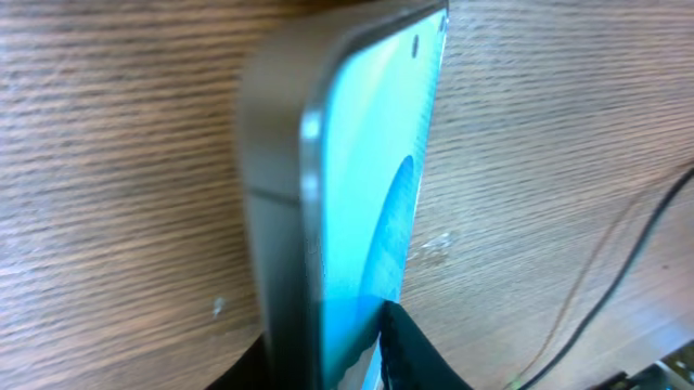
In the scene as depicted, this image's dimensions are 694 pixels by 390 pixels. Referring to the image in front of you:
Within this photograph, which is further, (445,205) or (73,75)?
(445,205)

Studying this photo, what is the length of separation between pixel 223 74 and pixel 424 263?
0.101 metres

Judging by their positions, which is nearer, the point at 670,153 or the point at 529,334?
the point at 670,153

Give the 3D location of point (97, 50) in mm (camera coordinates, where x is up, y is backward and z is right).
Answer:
(26, -63, -45)

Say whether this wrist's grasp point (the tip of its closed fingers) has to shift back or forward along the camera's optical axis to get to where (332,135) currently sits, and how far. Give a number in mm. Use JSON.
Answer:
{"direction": "back", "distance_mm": 32}

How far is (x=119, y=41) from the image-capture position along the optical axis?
0.063m

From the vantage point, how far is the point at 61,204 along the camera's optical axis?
7.3 centimetres

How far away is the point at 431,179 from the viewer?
115mm

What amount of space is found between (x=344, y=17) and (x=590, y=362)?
16.86 inches

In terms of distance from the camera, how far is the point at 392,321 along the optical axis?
8.0 centimetres

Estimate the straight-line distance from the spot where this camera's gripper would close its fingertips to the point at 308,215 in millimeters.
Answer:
41

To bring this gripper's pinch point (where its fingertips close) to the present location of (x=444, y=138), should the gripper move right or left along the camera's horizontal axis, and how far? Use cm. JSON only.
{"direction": "right", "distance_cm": 3.1}

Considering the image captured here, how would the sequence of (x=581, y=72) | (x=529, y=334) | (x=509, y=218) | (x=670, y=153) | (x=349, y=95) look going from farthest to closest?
(x=529, y=334)
(x=670, y=153)
(x=509, y=218)
(x=581, y=72)
(x=349, y=95)

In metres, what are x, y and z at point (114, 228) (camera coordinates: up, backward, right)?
(-0.008, -0.081, -0.054)

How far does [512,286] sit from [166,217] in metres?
0.169

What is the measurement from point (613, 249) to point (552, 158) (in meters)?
0.124

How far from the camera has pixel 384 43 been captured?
0.065 m

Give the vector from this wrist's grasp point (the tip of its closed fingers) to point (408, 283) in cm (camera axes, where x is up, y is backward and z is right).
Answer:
(-0.2, -4.6, 2.5)

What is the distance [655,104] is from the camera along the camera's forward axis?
0.490 ft

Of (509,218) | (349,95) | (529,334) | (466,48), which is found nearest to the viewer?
(349,95)

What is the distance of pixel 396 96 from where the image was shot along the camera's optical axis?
0.072m

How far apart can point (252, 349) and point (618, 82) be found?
15.4cm

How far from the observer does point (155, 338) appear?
10.3 cm

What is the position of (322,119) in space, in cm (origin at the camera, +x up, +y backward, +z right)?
(1.3, -6.2, -0.4)

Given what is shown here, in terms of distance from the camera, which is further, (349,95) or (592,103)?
(592,103)

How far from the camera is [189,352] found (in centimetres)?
11.1

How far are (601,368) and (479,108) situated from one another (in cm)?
43.9
